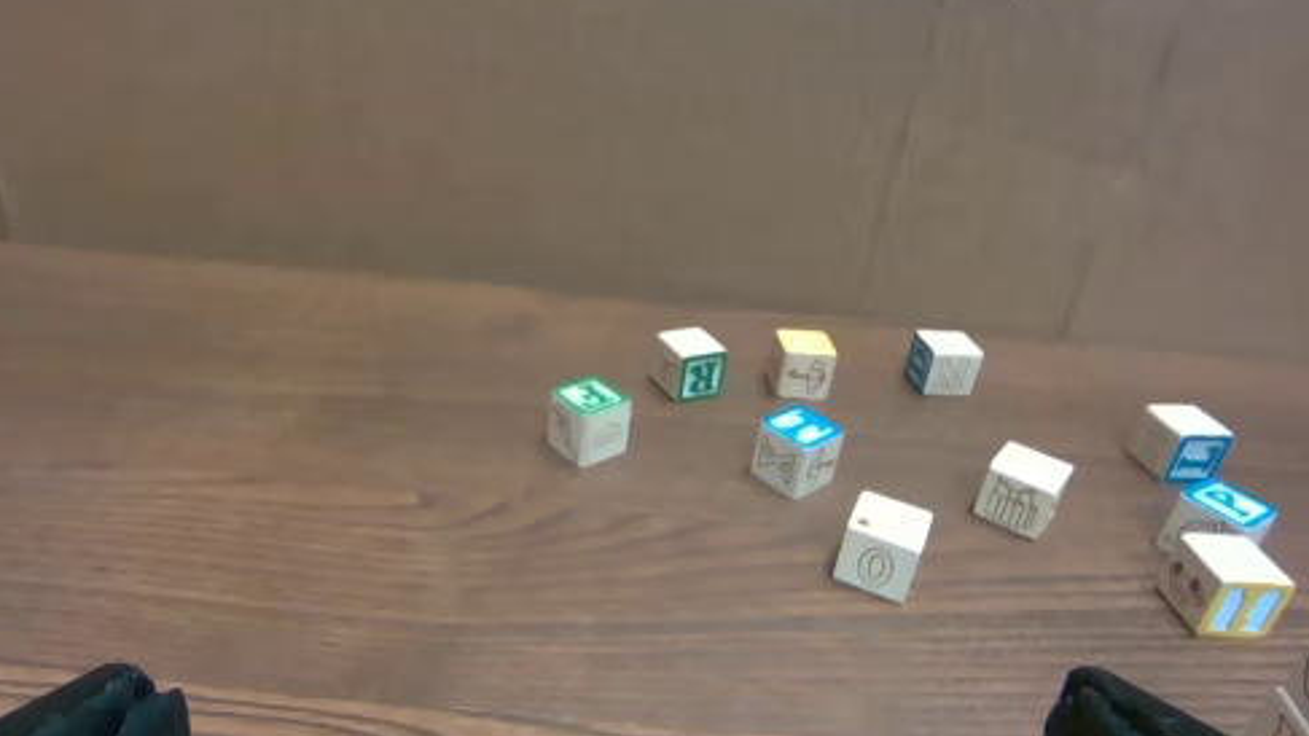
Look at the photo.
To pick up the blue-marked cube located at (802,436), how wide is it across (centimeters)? approximately 3.9 centimeters
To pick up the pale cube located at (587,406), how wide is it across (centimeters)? approximately 4.0 centimeters
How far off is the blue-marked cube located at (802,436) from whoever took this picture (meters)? approximately 0.414 meters
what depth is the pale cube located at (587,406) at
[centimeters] approximately 42.2 centimeters
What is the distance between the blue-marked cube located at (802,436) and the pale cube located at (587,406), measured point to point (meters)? approximately 0.103 meters
